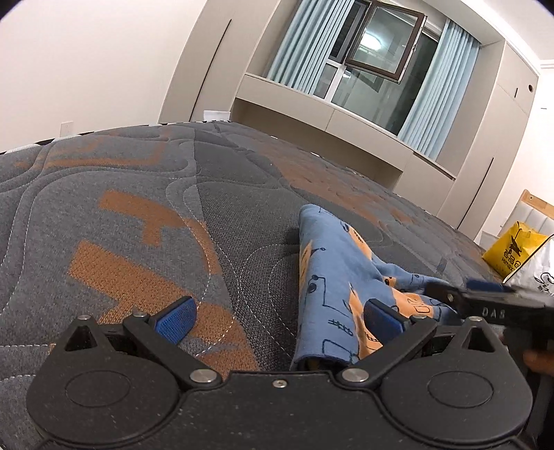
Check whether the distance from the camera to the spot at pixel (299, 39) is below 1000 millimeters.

no

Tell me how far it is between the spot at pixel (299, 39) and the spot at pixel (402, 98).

1229 millimeters

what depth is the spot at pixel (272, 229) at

298 millimeters

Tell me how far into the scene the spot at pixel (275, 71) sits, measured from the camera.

1826 millimeters

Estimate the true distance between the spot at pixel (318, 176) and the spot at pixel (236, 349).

662 millimeters

